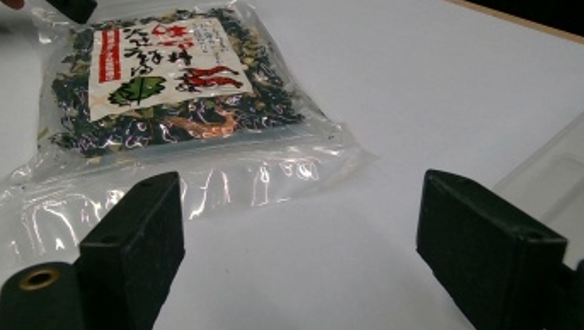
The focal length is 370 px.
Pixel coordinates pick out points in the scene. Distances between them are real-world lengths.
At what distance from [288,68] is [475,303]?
0.234 m

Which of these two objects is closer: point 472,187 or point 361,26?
point 472,187

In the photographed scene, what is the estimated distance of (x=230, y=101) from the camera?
0.753 feet

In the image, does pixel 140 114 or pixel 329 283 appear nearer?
pixel 329 283

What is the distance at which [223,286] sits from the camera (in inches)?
6.03

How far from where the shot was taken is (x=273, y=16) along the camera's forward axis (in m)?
0.361

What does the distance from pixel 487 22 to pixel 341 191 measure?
282 millimetres

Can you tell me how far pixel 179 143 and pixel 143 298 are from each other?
144 mm

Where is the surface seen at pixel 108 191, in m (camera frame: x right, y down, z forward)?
(-0.096, 0.014, 0.187)

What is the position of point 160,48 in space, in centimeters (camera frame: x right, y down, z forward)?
(-9.5, -8.5, 26.3)

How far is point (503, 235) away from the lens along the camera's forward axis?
0.237 feet

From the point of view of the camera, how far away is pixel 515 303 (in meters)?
0.072

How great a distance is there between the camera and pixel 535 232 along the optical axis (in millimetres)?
71

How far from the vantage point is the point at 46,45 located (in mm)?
300

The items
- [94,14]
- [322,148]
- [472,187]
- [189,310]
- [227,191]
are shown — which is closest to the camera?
[472,187]

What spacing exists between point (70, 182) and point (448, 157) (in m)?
0.212

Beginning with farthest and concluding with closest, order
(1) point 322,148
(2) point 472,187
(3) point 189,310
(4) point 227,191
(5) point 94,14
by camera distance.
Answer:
(5) point 94,14
(1) point 322,148
(4) point 227,191
(3) point 189,310
(2) point 472,187

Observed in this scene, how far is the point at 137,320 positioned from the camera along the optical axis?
0.223 feet

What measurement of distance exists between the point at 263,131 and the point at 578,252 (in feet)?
0.542

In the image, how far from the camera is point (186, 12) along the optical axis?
1.050 ft

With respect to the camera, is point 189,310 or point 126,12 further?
point 126,12

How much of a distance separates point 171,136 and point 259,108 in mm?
57

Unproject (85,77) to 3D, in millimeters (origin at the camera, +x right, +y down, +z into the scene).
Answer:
(-137, -58, 238)
